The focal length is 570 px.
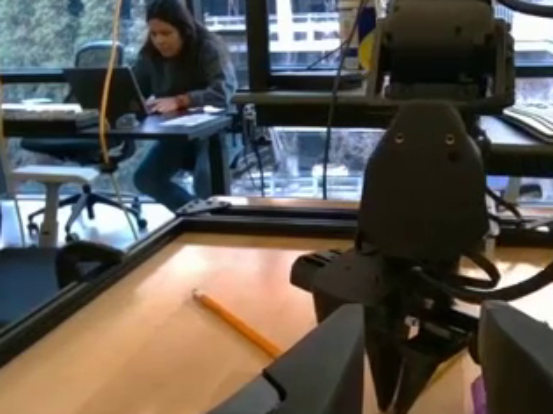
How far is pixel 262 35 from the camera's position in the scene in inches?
44.65

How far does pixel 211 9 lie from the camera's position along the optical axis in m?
3.481

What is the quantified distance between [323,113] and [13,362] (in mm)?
711

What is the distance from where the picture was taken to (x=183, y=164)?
8.556ft

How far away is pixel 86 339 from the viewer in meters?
0.537

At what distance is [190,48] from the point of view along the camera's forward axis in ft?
8.505

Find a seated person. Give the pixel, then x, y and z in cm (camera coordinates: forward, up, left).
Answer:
[176, 72], at (257.0, 58.2, 42.3)

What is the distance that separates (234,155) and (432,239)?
218.3 cm

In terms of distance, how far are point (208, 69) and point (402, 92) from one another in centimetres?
231.7

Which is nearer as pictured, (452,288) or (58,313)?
(452,288)

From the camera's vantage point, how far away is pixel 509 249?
679 millimetres

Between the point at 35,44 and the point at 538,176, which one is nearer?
the point at 538,176

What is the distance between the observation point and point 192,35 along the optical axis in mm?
2594

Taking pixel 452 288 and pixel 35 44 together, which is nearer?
pixel 452 288

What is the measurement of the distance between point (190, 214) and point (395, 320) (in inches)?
21.42

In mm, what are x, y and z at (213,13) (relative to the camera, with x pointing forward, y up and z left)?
(3485, 1148, 360)

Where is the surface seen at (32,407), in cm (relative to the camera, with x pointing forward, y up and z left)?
(44.2, -14.9, 17.9)

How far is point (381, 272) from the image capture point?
0.331 meters
